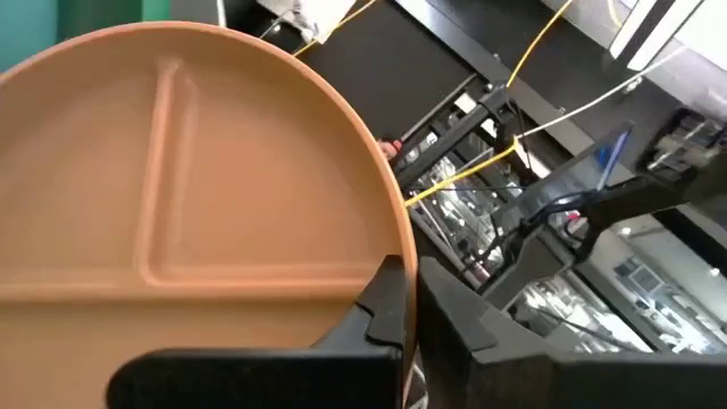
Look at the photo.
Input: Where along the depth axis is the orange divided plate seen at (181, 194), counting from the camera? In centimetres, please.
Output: 14.1 cm.
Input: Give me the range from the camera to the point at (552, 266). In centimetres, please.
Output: 51.1 cm.
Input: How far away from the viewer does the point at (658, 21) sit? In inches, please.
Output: 62.1 in.
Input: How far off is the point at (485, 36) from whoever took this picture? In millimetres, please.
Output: 3322 mm.
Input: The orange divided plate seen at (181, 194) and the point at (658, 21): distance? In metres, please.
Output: 2.120 m.
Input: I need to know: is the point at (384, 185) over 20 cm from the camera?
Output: No.
